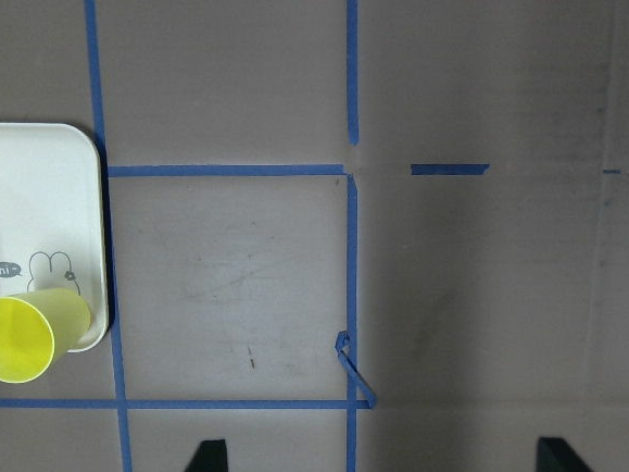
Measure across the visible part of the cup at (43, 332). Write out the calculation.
Physical size ~ 7.5 cm
Edge pixels: (43, 289), (43, 371)
Size in pixels = 371 - 289 = 82 px
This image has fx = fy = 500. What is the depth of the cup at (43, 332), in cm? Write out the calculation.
Depth = focal length * physical size / size in pixels = 500 * 7.5 / 82 = 45.7 cm
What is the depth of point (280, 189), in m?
0.482
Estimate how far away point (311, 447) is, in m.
0.528
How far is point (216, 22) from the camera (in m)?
0.457
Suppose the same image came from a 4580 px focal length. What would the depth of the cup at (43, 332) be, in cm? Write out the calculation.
Depth = focal length * physical size / size in pixels = 4580 * 7.5 / 82 = 418.9 cm
